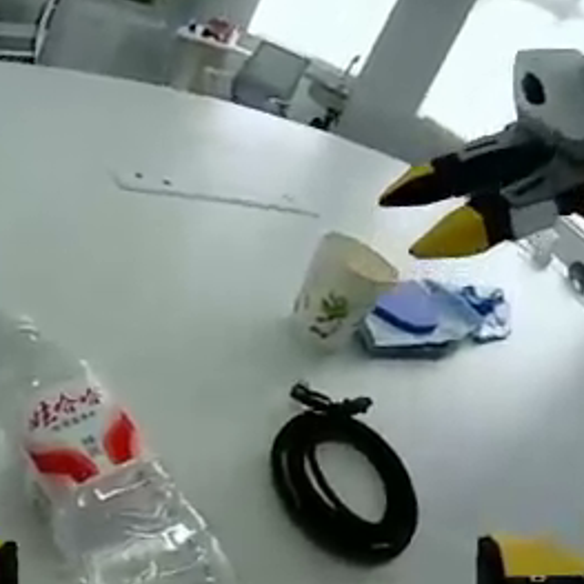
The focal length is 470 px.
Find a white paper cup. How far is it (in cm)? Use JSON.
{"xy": [349, 276], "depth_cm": 34.0}
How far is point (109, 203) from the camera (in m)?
0.441
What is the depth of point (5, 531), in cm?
17.9
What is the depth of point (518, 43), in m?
2.036
